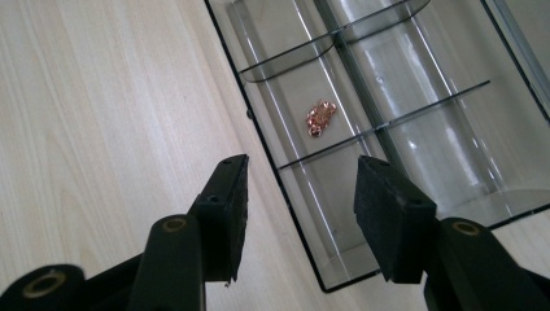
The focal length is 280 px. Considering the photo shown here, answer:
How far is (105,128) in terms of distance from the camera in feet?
0.633

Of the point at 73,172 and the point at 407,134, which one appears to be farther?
the point at 73,172

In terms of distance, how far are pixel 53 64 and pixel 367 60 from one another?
21.9 cm

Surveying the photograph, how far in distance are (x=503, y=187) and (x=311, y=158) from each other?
0.112 meters

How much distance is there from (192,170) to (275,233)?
67 millimetres

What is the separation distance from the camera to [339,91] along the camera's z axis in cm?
17.7

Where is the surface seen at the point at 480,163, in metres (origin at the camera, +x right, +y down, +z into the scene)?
(0.121, 0.005, 0.164)

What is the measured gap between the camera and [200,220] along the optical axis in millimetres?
71

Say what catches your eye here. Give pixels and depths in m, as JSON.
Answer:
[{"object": "single smoky plastic organiser box", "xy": [442, 154], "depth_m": 0.167}]

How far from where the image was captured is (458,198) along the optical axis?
0.164 meters

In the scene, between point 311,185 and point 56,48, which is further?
point 56,48

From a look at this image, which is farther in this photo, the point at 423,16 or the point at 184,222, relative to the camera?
the point at 423,16

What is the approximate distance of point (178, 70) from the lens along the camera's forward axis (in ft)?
0.626

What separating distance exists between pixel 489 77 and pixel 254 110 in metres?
0.144

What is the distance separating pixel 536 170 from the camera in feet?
0.528

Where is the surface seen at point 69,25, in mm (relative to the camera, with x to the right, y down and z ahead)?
(-149, -94, 203)

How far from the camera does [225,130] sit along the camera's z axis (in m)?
0.184

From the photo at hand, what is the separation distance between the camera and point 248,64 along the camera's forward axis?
185 millimetres
